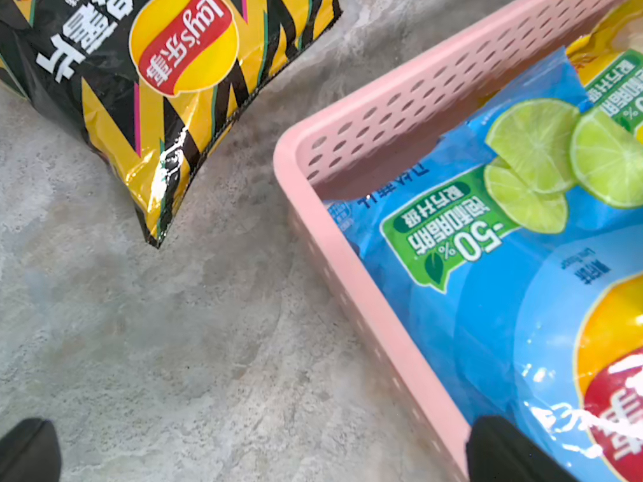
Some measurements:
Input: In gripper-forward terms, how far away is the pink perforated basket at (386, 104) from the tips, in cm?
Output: I'd say 15.0 cm.
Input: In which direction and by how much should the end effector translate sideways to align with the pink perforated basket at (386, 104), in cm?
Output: Maybe 6.3 cm to the right.
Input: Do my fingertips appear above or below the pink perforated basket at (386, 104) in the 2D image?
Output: In the 2D image, the fingertips are below the pink perforated basket at (386, 104).
